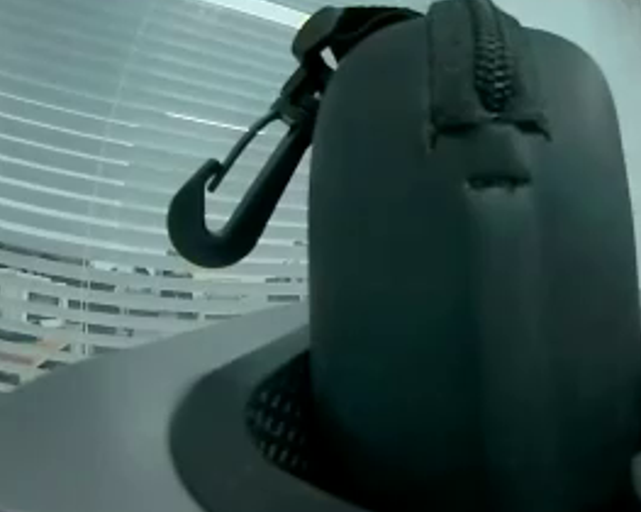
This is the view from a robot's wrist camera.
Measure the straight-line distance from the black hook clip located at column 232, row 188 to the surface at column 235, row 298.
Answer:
The actual distance between the black hook clip located at column 232, row 188 and the surface at column 235, row 298 is close to 12.9 cm.
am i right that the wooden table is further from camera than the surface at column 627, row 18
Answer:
This image doesn't seem to have a wooden table in it.
